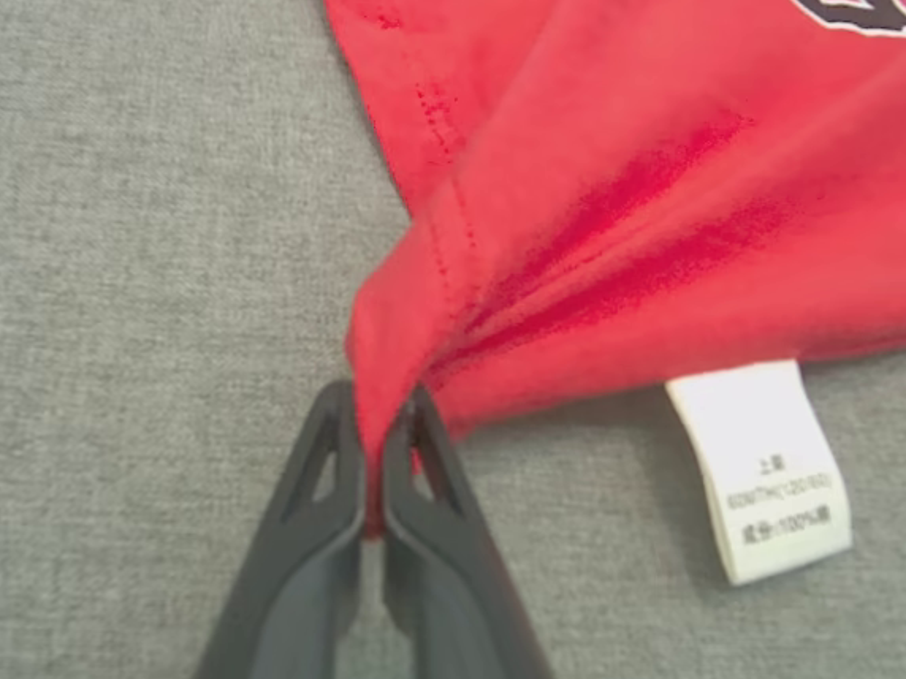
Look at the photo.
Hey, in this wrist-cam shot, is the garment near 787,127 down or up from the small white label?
up
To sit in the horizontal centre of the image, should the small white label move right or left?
left
